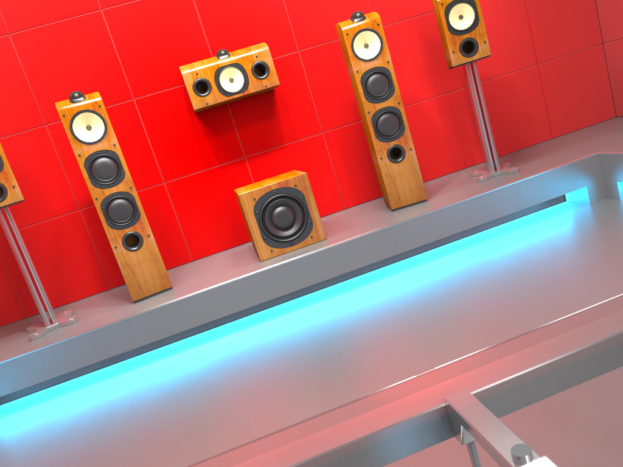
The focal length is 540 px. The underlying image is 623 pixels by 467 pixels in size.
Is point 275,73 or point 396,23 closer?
point 275,73

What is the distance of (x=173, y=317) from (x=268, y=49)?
1.52m

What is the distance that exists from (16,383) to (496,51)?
3.27 meters

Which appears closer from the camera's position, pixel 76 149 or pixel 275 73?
pixel 76 149

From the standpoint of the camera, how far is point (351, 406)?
35 centimetres

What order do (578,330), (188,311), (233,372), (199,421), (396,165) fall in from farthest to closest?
(396,165)
(188,311)
(233,372)
(199,421)
(578,330)

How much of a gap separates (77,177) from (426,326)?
84.9 inches

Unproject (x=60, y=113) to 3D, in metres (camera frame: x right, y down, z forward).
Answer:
(-1.16, -0.55, 2.49)

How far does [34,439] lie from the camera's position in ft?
6.92

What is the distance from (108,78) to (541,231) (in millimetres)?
2462

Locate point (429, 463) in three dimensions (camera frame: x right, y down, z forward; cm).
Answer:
(6, 12, 28)

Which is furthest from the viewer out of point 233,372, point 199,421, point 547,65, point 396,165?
point 547,65

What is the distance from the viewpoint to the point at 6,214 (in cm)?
256

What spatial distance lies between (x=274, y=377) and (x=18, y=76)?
7.26 feet

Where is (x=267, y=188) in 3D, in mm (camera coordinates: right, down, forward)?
(-219, -225, 2681)

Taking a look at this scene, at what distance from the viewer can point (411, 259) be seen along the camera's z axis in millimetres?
2858

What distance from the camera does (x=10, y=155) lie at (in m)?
2.99

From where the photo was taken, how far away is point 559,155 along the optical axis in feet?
10.0

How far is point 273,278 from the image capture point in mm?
2577

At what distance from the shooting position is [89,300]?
3.08 m

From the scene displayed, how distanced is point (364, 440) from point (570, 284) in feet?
6.39

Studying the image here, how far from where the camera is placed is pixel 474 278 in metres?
2.35

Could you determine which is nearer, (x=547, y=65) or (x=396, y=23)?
(x=396, y=23)
